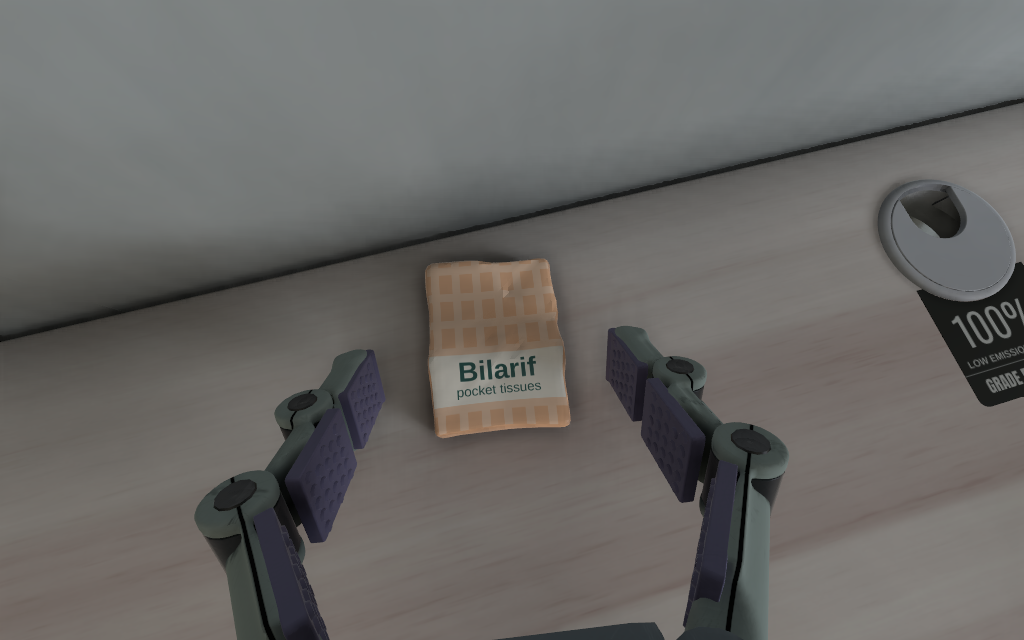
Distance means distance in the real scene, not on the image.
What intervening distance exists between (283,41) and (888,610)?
0.909 feet

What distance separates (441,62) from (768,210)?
0.176m

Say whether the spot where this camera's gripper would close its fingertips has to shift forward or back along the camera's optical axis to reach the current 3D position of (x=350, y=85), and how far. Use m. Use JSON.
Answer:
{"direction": "back", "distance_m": 0.033}

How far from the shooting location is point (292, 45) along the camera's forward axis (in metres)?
0.091

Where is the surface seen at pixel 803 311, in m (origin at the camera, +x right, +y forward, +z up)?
(0.139, 0.183, 0.004)

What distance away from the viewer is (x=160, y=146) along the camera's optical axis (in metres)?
0.107

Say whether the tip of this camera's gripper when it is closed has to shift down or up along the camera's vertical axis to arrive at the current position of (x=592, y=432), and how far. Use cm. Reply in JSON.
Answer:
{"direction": "down", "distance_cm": 2.8}

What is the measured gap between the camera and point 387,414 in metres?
0.166

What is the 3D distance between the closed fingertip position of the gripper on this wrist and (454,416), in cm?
2.8

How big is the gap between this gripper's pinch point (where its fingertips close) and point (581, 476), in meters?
0.062

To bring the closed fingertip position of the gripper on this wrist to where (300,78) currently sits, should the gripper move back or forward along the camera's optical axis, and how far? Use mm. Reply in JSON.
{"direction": "back", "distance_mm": 39}

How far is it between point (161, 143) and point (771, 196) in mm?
249

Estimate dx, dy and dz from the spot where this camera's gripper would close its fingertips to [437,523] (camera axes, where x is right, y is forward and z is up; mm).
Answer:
(-24, 17, -62)

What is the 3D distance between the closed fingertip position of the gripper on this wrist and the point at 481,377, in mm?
20

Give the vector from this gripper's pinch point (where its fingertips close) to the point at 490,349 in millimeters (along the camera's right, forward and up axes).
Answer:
(-3, 22, 8)

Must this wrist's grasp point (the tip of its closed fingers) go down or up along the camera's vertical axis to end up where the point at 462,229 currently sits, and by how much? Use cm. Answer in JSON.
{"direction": "up", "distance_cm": 6.6}

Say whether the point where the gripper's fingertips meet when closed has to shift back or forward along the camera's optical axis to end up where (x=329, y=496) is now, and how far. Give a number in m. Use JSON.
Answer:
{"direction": "back", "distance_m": 0.041}

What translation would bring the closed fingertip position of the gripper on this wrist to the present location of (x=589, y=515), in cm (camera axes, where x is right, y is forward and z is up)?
(3.8, 1.9, -6.0)

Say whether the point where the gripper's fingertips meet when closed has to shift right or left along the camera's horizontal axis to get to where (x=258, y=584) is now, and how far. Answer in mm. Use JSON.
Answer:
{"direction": "left", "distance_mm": 37}

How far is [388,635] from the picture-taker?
14.5 cm
